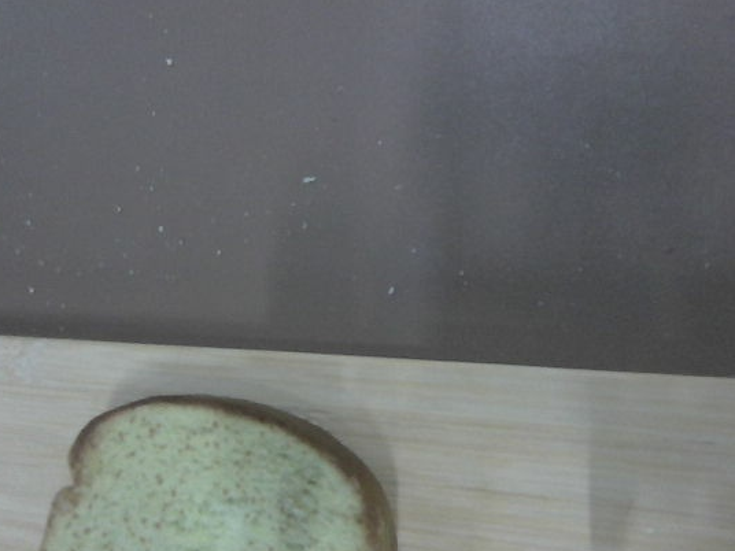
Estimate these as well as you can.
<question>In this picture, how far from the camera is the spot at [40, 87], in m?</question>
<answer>0.272</answer>
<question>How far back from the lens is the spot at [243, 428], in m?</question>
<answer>0.187</answer>
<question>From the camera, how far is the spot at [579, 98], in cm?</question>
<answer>20.7</answer>
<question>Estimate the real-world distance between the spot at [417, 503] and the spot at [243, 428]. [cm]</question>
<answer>5.6</answer>
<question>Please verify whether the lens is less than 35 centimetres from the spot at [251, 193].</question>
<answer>yes</answer>
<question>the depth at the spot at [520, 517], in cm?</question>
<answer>18.0</answer>
